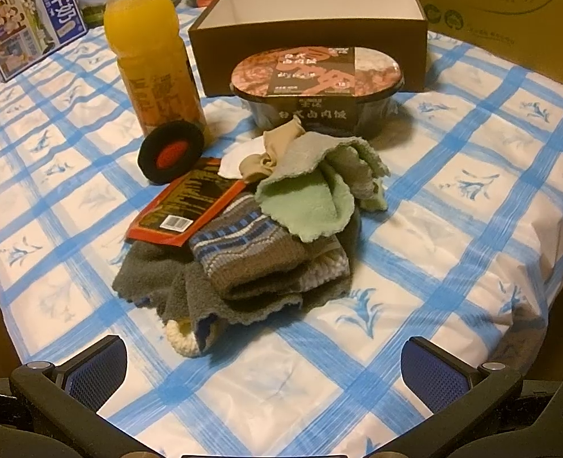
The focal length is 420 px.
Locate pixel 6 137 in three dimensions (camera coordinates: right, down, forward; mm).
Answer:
(-526, -181, 680)

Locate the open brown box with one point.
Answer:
(310,16)

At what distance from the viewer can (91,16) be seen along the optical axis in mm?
1009

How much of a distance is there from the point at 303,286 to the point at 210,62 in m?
0.394

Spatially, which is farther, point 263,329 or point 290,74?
point 290,74

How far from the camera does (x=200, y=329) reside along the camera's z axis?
0.324m

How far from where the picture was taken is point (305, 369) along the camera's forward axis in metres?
0.333

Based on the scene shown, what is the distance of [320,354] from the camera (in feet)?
1.119

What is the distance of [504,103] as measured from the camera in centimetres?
54.6

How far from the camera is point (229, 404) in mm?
319

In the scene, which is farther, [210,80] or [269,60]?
[210,80]

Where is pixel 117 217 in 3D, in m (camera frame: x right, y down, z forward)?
(-0.198, -0.015, 0.487)

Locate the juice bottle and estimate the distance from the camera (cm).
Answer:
(152, 50), 43.3 cm

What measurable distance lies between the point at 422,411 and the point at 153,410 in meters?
0.218

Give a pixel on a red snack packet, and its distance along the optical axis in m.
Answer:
(189,200), 0.457 m

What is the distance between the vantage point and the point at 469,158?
0.478 m

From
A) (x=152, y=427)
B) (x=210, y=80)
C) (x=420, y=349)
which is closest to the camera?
(x=420, y=349)

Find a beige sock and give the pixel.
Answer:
(271, 155)

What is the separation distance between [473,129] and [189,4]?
2.810ft

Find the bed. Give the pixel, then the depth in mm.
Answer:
(520, 163), 460 mm

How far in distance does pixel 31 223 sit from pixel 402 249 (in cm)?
46.5

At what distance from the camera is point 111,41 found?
42.7cm

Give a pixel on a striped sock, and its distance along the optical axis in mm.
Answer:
(248, 251), 356 mm
